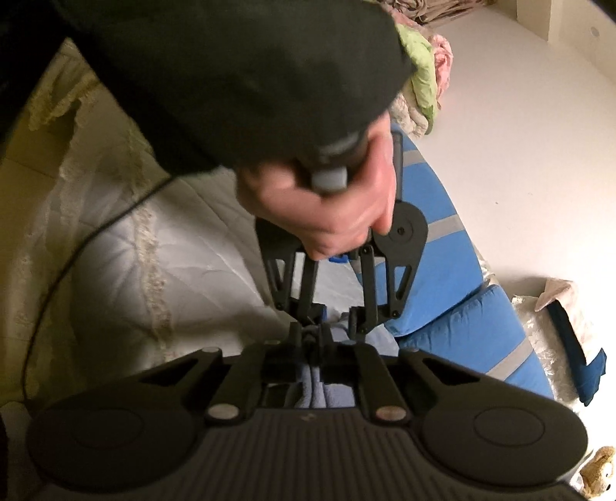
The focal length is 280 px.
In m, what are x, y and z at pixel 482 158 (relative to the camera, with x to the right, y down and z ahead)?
(0.715, -0.410, 0.944)

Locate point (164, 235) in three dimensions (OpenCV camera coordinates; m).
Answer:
(-0.098, -0.017, 0.181)

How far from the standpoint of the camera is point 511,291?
2.626 feet

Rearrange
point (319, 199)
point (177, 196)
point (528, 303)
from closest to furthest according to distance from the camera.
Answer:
point (319, 199) → point (177, 196) → point (528, 303)

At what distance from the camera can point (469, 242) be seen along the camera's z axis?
651 mm

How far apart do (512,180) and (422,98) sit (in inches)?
18.88

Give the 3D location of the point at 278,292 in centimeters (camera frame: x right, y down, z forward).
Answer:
(-2.0, 2.4, 21.3)

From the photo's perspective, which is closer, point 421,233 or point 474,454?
point 474,454

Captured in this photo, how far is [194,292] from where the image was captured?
6.87 inches

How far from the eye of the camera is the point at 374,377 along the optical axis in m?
0.071

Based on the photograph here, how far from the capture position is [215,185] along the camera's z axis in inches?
11.00

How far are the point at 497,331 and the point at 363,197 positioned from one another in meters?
0.636

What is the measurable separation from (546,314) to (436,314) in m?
0.383

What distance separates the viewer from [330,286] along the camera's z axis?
1.447ft

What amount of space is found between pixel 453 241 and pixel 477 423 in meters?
0.682

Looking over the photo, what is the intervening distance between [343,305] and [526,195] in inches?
36.68

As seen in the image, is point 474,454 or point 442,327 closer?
point 474,454

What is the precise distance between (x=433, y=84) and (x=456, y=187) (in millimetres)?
413

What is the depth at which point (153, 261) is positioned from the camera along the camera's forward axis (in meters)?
0.163

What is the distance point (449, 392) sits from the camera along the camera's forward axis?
0.058 m

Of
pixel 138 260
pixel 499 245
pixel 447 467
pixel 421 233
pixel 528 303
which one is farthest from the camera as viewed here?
pixel 499 245

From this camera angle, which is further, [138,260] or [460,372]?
[138,260]

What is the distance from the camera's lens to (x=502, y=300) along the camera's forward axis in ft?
1.900
